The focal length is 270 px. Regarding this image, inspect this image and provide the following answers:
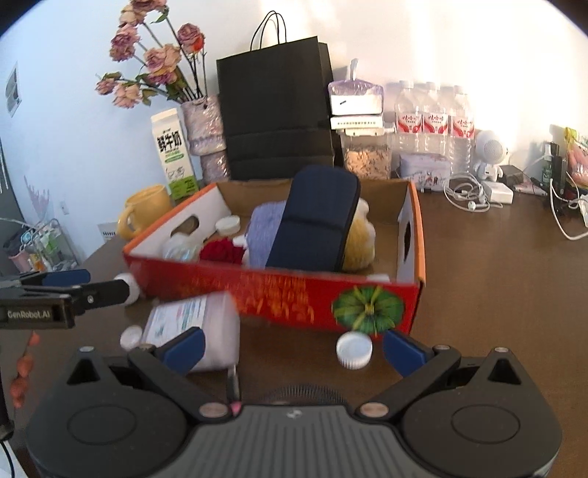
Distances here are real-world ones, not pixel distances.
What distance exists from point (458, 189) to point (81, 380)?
601 millimetres

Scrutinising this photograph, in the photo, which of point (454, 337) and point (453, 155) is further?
point (453, 155)

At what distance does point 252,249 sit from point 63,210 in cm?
169.9

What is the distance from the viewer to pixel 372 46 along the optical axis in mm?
454

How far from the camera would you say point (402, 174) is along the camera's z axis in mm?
505

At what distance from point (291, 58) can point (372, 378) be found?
567 millimetres

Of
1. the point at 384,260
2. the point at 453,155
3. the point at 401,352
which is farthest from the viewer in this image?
the point at 453,155

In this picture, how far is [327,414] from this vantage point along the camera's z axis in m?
0.05

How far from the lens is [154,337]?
209mm

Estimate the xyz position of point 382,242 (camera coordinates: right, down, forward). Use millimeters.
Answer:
(119, -32, 358)

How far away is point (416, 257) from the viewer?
0.693ft

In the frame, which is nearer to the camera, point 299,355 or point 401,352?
point 401,352

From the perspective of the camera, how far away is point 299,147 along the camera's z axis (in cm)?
55.0

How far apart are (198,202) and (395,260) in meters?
0.31

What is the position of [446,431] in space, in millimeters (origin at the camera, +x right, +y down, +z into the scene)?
(32, 35, 43)

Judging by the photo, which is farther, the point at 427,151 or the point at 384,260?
the point at 427,151

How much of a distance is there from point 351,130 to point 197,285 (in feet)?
1.34

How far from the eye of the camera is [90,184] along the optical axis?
1000 millimetres

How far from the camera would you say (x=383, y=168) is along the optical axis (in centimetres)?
51.7

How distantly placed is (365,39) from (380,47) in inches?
1.58

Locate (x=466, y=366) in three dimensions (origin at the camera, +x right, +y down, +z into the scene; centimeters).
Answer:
(5.7, 3.3, 7.3)

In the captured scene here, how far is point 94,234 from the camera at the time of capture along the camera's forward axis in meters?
1.21

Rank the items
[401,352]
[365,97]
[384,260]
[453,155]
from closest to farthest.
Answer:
[401,352]
[384,260]
[365,97]
[453,155]
